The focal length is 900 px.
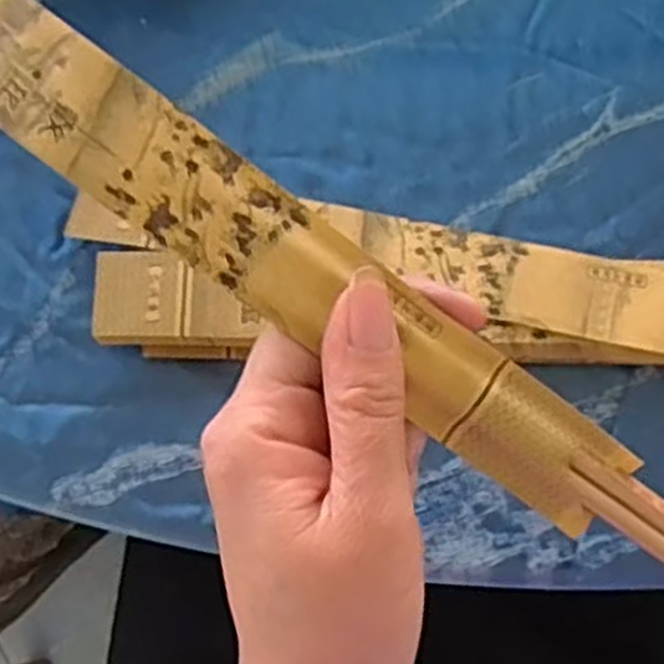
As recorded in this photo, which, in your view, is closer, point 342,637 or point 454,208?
point 342,637

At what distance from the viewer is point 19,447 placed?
0.31m

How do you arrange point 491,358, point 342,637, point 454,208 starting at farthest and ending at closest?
point 454,208 → point 491,358 → point 342,637

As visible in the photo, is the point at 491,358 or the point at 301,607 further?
the point at 491,358

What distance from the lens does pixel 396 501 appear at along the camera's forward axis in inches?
8.36

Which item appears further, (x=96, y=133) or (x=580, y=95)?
(x=580, y=95)

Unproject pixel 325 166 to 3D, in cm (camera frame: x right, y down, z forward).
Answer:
(-0.3, -6.1, 34.2)

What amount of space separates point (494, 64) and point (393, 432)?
0.642ft

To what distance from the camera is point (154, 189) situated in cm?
22.3

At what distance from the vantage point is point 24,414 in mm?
316

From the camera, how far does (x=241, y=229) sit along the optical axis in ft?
0.73

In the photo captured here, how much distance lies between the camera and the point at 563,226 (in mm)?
337

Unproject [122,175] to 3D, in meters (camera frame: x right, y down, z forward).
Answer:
(-0.051, -0.038, 0.223)

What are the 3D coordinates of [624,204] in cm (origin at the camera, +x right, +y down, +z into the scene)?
(11.0, -4.7, 34.2)

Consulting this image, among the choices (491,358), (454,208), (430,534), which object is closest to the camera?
(491,358)

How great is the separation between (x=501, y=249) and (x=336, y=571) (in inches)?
5.90

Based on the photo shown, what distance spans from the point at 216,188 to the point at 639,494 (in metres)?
0.13

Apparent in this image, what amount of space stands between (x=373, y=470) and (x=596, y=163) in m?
0.19

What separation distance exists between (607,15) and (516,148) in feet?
0.22

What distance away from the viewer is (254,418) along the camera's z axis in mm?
217

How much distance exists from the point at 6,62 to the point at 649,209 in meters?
0.23

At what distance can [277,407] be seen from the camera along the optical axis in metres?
0.22

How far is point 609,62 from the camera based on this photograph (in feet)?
1.17
